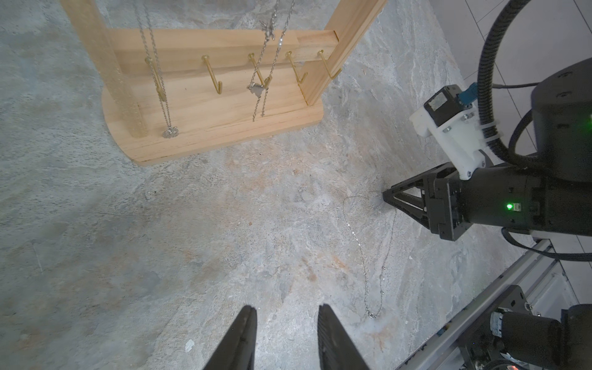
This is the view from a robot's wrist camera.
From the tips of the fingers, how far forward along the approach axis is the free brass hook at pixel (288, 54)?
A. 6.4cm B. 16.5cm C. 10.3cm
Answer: B
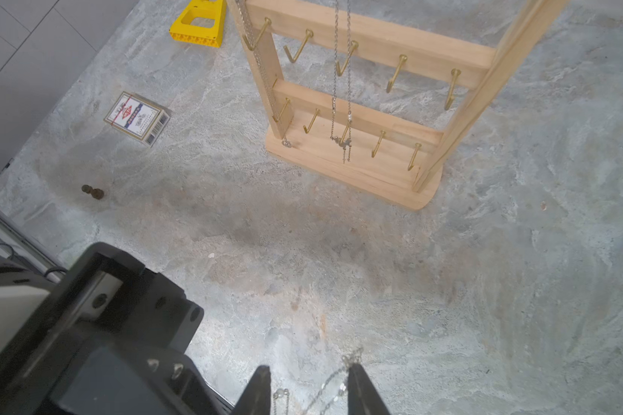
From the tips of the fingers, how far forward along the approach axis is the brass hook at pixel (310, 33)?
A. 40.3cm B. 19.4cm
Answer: B
